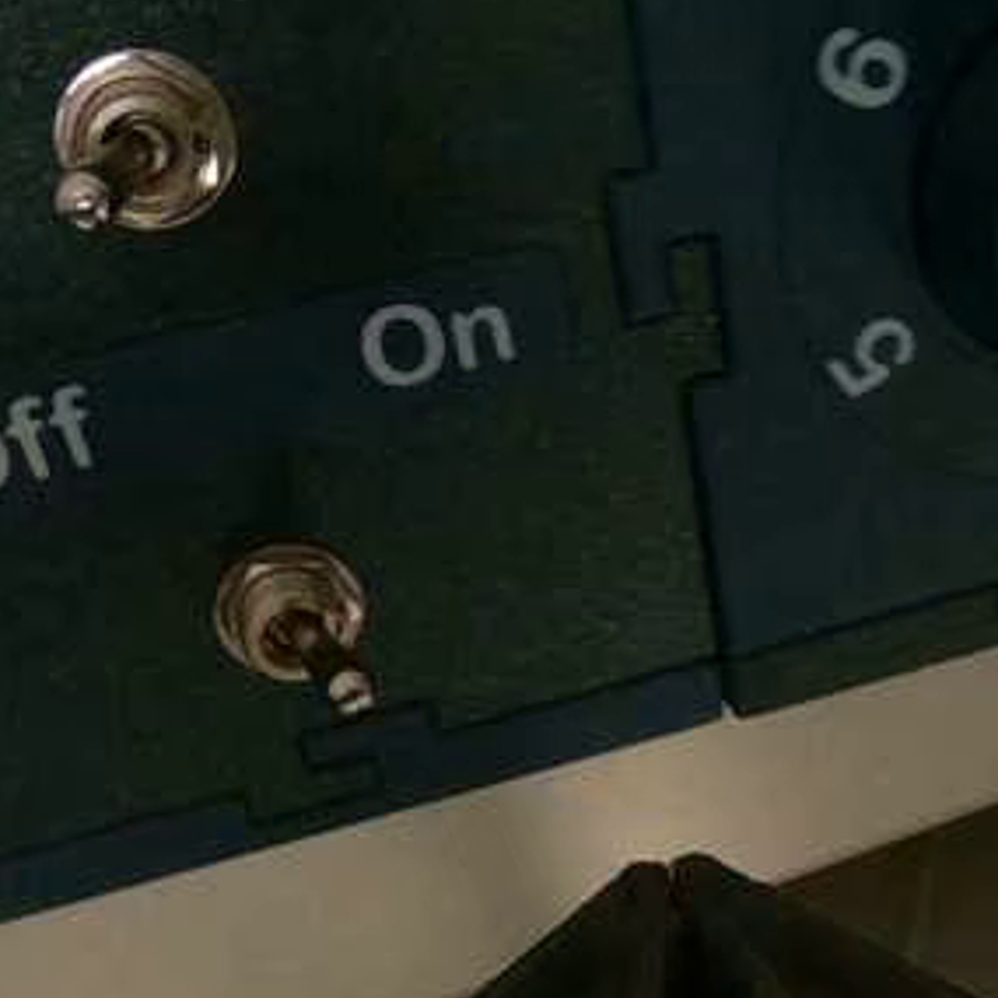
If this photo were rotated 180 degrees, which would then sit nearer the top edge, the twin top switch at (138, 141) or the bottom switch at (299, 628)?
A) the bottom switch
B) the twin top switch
A
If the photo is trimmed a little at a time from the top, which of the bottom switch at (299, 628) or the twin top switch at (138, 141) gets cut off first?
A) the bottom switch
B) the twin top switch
B
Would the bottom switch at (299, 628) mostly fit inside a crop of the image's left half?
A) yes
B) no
A
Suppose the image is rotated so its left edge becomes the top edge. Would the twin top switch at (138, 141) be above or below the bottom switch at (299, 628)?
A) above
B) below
A
